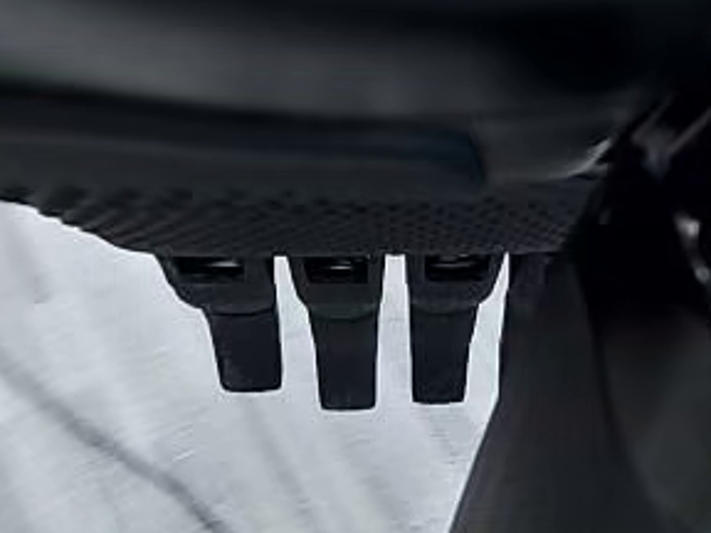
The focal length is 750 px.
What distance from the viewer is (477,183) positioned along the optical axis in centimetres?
6.6

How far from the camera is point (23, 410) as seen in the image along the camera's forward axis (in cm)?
74.7

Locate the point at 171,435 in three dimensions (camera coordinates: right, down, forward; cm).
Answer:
(-17.6, 16.4, 72.6)

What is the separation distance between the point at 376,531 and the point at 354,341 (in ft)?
1.852

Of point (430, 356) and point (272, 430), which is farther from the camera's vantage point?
point (272, 430)

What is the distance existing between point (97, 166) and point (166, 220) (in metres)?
0.015

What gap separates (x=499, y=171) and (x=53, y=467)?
0.747 meters

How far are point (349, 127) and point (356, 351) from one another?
0.376 feet

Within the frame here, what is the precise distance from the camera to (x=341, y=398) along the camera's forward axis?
0.189m

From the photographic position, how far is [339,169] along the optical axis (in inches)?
2.48

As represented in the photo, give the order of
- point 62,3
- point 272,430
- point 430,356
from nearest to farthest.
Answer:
1. point 62,3
2. point 430,356
3. point 272,430

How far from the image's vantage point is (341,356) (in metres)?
0.171

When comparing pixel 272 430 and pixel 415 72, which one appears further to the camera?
pixel 272 430

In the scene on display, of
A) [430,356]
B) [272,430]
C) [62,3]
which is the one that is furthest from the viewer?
[272,430]

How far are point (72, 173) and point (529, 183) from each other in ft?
0.133

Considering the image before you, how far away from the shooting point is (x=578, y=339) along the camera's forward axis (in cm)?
6.7

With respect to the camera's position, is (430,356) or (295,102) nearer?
(295,102)

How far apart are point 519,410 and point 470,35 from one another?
39 mm

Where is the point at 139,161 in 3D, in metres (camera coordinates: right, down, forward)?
(-0.017, -0.008, 0.063)

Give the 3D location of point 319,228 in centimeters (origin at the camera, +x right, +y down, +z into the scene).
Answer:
(-0.4, -0.4, 8.3)

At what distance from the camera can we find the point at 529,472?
7.2 centimetres

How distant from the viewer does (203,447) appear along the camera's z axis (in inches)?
28.34

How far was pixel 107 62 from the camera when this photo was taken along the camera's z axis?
0.055 meters
